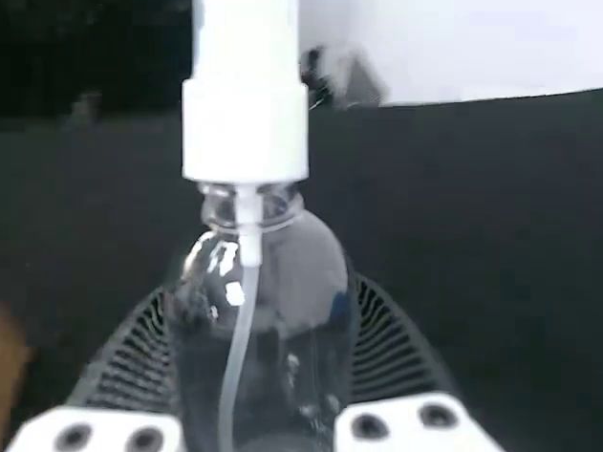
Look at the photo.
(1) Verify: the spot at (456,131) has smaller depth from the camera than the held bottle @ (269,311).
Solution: nope
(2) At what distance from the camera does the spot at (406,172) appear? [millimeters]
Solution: about 290 millimeters
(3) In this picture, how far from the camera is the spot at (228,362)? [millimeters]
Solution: about 96 millimeters
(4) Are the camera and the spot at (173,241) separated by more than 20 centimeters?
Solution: yep
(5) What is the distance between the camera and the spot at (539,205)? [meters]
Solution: about 0.285 meters
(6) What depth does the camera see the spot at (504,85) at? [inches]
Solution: about 22.3 inches
